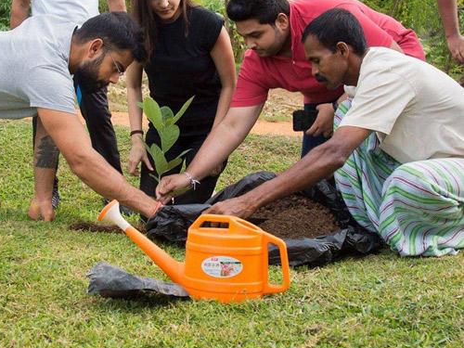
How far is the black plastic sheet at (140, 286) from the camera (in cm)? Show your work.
Edges: (87, 273), (188, 297)
Physical span ≈ 34.1 cm
Span in pixels = √((188 - 87)² + (297 - 273)²) = 104 px
Focal length ≈ 620 px
Depth = focal length × physical span / span in pixels = 620 × 34.1 / 104 = 203.3 cm
